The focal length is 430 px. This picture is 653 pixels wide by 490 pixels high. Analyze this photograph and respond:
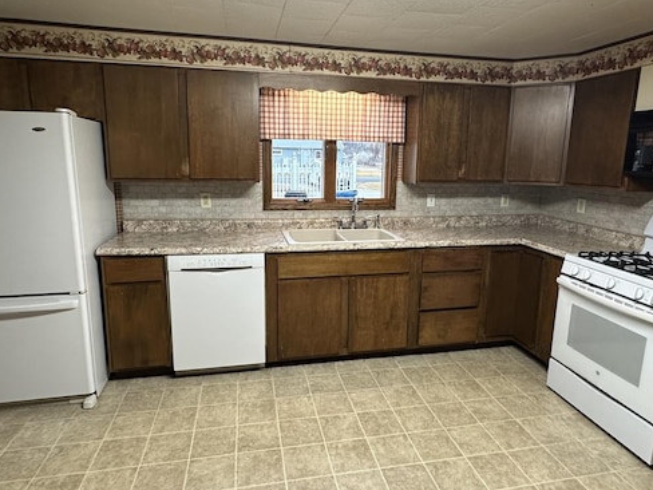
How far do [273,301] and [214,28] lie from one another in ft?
6.12

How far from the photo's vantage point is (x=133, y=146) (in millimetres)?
2935

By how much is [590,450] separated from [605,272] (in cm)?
95

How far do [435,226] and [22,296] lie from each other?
3.00 m

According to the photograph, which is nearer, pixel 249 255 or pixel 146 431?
pixel 146 431

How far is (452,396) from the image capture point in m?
2.76

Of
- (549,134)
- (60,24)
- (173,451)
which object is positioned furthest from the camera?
(549,134)

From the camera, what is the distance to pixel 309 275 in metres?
3.00

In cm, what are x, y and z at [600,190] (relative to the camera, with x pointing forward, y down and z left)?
(327, -43, -215)

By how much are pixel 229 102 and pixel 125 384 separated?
2053 mm

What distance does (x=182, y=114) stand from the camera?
296cm

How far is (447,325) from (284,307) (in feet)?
4.24

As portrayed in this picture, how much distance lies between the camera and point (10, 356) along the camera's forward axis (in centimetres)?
251

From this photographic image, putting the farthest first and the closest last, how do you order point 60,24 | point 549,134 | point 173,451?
point 549,134, point 60,24, point 173,451

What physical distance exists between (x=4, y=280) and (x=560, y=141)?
379 cm

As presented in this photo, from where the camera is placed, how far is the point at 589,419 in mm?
2505

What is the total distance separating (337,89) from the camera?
3188mm

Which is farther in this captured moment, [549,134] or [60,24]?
[549,134]

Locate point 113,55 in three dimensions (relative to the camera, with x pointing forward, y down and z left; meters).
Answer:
(2.87, -1.28, 1.44)

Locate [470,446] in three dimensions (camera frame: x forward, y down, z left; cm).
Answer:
(229, 107, -77)

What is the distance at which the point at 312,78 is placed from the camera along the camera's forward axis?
123 inches

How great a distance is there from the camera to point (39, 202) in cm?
237
